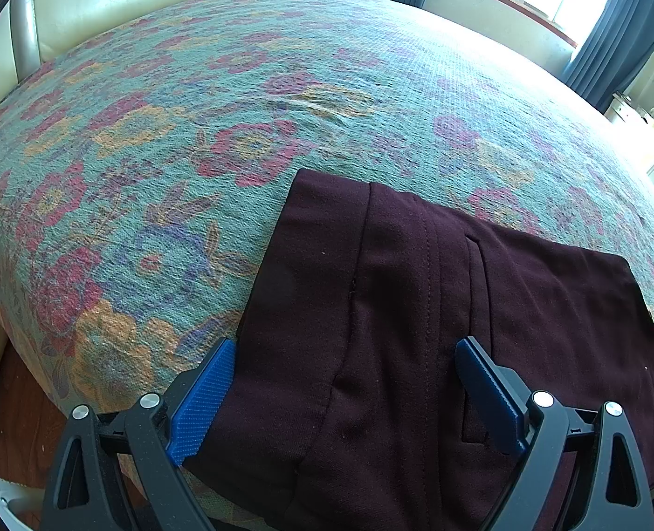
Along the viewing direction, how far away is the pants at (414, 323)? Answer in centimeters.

10.6 cm.

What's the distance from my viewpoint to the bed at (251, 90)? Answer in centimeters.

22.0 cm.

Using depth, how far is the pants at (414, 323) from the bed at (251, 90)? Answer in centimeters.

23.9 cm.

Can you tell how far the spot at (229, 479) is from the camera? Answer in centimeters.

7.7 cm.

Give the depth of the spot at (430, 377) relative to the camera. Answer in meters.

0.098 m.

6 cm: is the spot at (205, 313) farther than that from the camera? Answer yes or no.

Yes.

